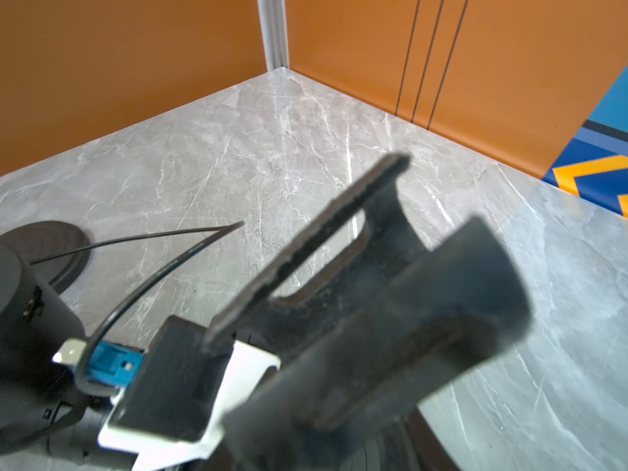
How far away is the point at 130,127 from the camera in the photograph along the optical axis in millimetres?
475

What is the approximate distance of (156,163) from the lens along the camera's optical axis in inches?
16.30

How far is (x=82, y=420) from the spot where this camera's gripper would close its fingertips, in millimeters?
139

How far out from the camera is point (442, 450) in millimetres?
62

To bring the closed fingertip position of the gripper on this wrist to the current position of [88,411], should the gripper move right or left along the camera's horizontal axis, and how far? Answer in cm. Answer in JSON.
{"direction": "left", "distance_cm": 12.2}

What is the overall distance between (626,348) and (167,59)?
75.2cm

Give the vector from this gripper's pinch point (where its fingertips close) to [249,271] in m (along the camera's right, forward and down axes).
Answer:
(-0.076, 0.199, -0.013)

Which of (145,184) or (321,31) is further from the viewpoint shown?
(321,31)

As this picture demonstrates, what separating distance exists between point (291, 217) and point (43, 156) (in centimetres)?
44.4

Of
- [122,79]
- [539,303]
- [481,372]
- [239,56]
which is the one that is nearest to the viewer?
[481,372]

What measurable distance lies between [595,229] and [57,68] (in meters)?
0.79

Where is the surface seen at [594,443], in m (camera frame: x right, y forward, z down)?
(0.214, 0.192, 0.148)

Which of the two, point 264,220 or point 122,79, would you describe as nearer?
point 264,220

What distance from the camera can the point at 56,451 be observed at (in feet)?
0.47

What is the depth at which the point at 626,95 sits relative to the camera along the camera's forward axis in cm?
29.1

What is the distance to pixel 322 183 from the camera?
1.239 feet

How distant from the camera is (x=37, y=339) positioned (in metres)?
0.12

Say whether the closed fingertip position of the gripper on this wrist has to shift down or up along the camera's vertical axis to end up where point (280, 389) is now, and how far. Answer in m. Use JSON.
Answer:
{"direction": "up", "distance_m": 0.018}

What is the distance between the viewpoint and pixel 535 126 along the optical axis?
371 millimetres

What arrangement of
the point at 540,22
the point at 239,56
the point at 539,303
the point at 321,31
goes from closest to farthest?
the point at 539,303 → the point at 540,22 → the point at 321,31 → the point at 239,56

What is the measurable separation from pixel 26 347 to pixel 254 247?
0.671ft

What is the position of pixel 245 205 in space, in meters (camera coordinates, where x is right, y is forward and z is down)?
(-0.089, 0.355, -0.037)

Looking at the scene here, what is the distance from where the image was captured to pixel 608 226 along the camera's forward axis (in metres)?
0.32

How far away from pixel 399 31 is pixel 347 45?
120mm

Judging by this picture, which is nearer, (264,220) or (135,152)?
(264,220)

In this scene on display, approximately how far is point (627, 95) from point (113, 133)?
0.74 metres

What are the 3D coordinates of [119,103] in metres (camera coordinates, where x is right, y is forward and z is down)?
(-0.350, 0.495, -0.223)
